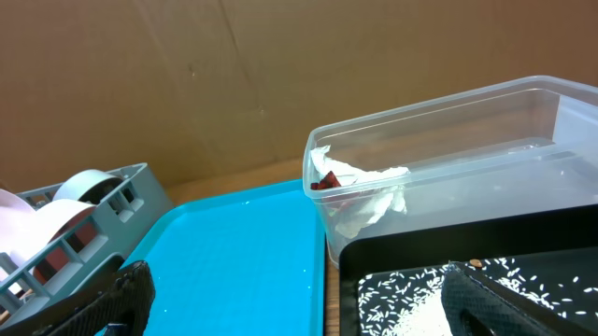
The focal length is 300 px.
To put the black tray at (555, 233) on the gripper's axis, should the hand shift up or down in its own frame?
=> Down.
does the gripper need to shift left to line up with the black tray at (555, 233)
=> No.
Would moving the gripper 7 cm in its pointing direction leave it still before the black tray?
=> Yes.
